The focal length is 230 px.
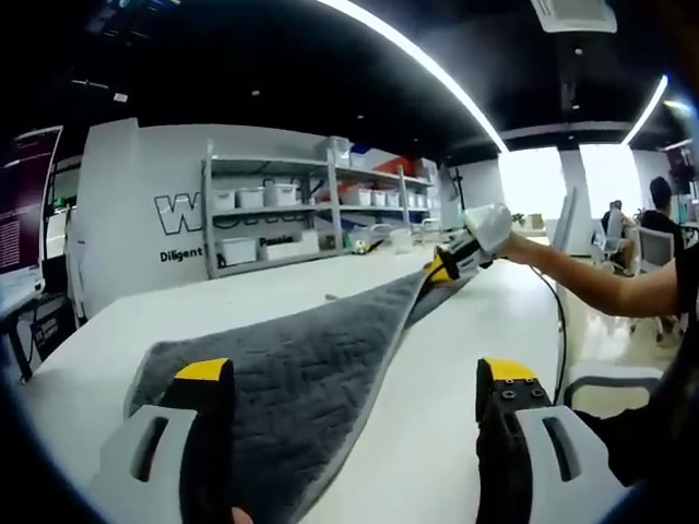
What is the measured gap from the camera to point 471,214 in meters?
0.333

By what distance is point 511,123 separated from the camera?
12.020 ft

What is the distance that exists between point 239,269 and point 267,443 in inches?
90.73

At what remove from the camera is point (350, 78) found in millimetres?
2245

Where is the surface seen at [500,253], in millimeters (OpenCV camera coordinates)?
(255, -12, 345)

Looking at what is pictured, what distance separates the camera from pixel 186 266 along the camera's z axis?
212.4 centimetres

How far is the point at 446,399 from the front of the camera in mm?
142

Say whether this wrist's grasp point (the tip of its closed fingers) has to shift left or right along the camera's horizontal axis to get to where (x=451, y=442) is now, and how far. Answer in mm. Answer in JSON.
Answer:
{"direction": "right", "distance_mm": 61}

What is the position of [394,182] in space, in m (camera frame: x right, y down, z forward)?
(0.764, -1.463, 4.139)

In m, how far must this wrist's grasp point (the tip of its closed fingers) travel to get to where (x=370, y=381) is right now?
0.069

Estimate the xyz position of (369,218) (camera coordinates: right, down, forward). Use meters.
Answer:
(0.283, -0.762, 4.161)

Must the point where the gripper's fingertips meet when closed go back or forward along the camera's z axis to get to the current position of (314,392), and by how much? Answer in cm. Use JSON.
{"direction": "forward", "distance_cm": 3.3}

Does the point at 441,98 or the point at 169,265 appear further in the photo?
the point at 441,98

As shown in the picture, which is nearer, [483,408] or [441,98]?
[483,408]

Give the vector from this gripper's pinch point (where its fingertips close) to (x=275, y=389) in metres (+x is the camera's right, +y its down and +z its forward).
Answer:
(-0.059, 0.051, 0.032)

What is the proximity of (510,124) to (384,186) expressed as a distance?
347.4 cm

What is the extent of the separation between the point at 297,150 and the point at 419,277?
3266mm

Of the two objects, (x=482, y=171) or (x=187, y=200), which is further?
(x=482, y=171)

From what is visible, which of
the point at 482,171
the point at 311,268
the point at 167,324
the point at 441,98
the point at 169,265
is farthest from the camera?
the point at 482,171

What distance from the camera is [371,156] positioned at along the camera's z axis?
169.93 inches

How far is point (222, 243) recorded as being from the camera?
2123 millimetres

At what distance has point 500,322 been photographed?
24.7 centimetres

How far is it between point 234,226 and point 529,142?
675.6 centimetres

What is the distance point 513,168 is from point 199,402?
676.8 centimetres

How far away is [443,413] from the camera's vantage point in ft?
0.417

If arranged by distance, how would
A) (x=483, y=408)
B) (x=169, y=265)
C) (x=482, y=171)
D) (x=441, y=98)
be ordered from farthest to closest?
(x=482, y=171) > (x=441, y=98) > (x=169, y=265) > (x=483, y=408)

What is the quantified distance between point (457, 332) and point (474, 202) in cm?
654.9
